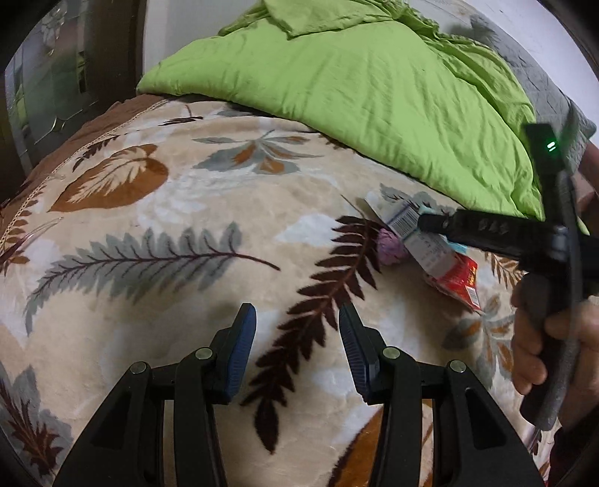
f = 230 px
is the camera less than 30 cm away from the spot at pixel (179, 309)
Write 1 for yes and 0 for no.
1
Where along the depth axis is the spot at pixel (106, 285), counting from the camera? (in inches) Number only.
5
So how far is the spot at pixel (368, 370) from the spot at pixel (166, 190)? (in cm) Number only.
23
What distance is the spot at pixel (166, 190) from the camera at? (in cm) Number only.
20
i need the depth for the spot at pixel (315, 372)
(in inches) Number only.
5
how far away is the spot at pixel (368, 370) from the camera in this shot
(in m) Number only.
0.07
